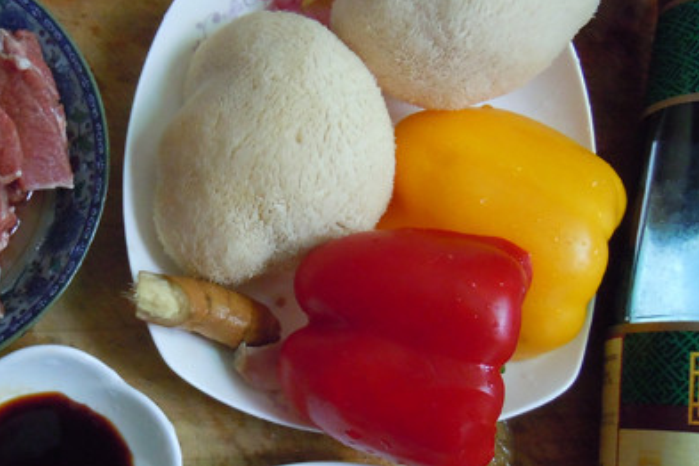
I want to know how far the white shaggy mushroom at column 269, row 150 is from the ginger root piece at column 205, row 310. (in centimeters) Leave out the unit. 6.2
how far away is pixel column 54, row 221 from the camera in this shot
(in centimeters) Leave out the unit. 43.3
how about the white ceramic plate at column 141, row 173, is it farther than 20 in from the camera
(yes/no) no
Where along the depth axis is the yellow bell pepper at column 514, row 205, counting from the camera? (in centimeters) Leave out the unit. 41.7
